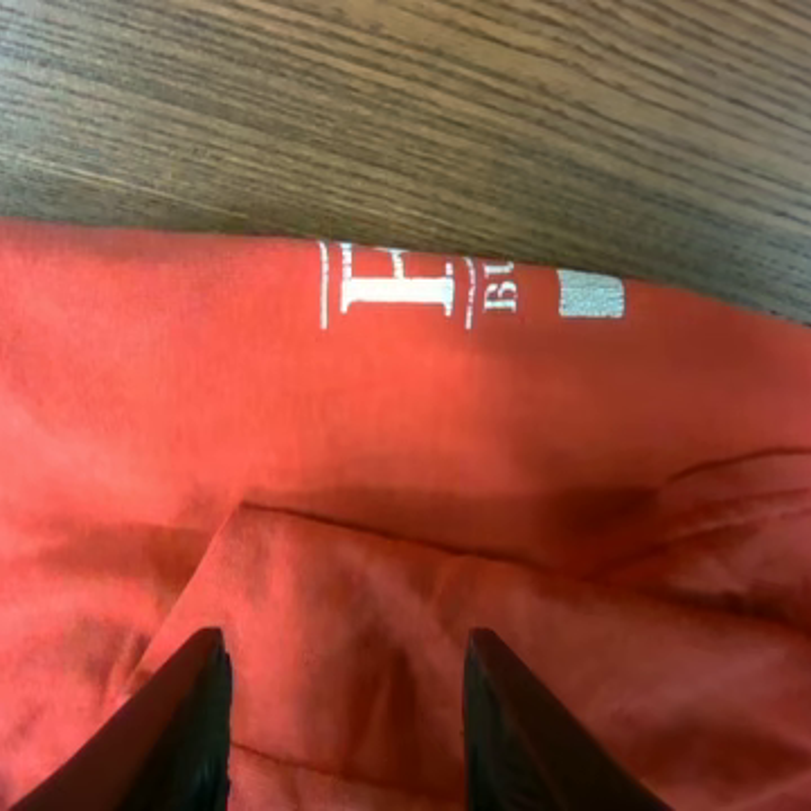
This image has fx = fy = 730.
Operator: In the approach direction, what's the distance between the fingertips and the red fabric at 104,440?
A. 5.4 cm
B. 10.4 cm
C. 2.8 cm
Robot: A
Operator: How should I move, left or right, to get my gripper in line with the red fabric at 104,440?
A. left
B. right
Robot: A
